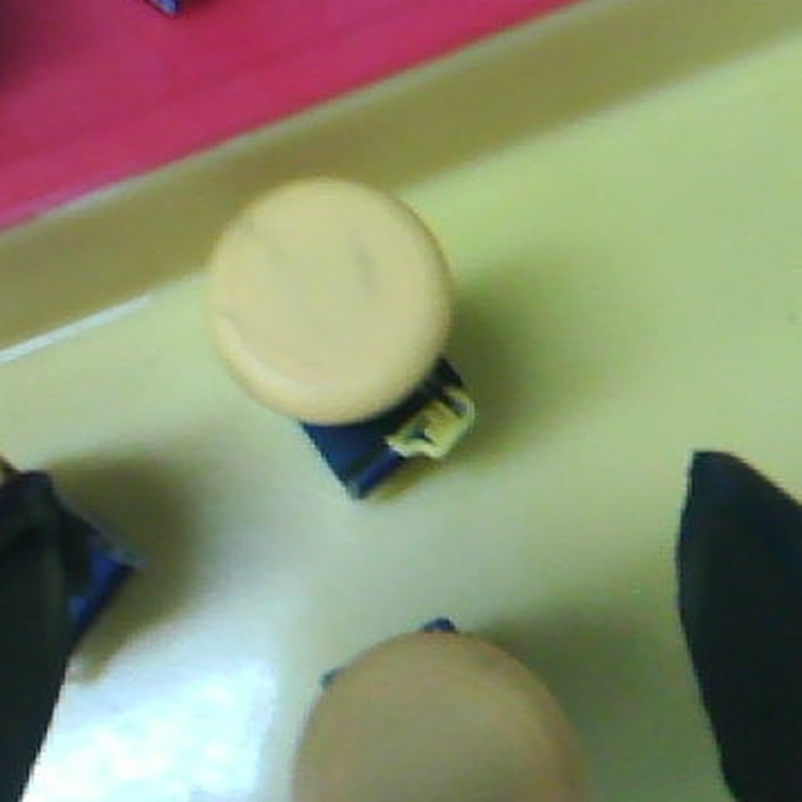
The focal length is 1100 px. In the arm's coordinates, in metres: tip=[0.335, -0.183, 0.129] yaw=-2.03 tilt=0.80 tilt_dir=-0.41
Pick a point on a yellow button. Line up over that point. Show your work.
Yellow button: at (329, 304)
Where the gripper would land: (408, 602)
Gap right in the image ≈ -0.010 m
Gap up in the image ≈ 0.043 m
Image right, in the arm's axes = (cos(yaw), sin(yaw)) = (cos(-2.03), sin(-2.03)) = (-0.443, -0.896)
Image up, in the arm's axes = (-sin(yaw), cos(yaw)) = (0.896, -0.443)
Move = gap right · image right + gap up · image up = -0.010 · (-0.443, -0.896) + 0.043 · (0.896, -0.443) = (0.043, -0.010) m
Goal = tip + move = (0.335, -0.183) + (0.043, -0.010) = (0.378, -0.193) m
Length of the move = √(0.043² + (-0.010)²) = 0.044 m
Lined up before moving (within 0.02 m)? 0.044 ≥ 0.02, so no
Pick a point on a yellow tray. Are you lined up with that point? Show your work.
Yellow tray: at (758, 203)
Where the gripper would land: (408, 602)
Gap right in the image ≈ 0.077 m
Gap up in the image ≈ 0.090 m
Image right, in the arm's axes = (cos(yaw), sin(yaw)) = (cos(-2.03), sin(-2.03)) = (-0.443, -0.896)
Image up, in the arm's axes = (-sin(yaw), cos(yaw)) = (0.896, -0.443)
Move = gap right · image right + gap up · image up = 0.077 · (-0.443, -0.896) + 0.090 · (0.896, -0.443) = (0.047, -0.109) m
Goal = tip + move = (0.335, -0.183) + (0.047, -0.109) = (0.382, -0.292) m
Length of the move = √(0.047² + (-0.109)²) = 0.119 m
Lined up (within 0.02 m)? 0.119 ≥ 0.02, so no
